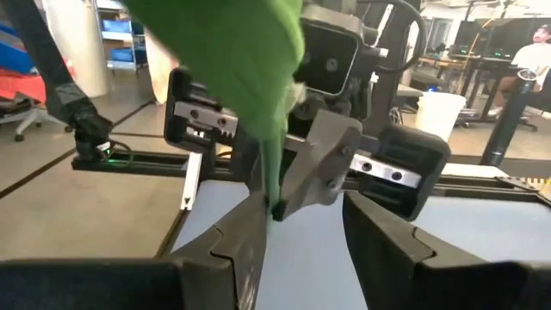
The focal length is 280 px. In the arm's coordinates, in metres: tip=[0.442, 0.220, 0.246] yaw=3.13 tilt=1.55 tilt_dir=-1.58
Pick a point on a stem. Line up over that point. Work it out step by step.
Stem: pixel (272, 176)
Going straight down, the gripper lands: below the picture
Gap right in the picture: about -0.014 m
Gap up in the picture: about 0.004 m
Picture right, in the arm's axes = (cos(yaw), sin(yaw)) = (cos(3.13), sin(3.13)) = (-1.000, 0.012)
Picture up, in the arm's axes = (-sin(yaw), cos(yaw)) = (-0.012, -1.000)
Move = gap right * picture right + gap up * picture up = -0.014 * (-1.000, 0.012) + 0.004 * (-0.012, -1.000) = (0.014, -0.004) m
New position = tip + move = (0.442, 0.220) + (0.014, -0.004) = (0.456, 0.216) m
Length of the move = sqrt(0.014^2 + (-0.004)^2) = 0.015 m
Lined up already (within 0.02 m)? 0.015 < 0.02, so yes
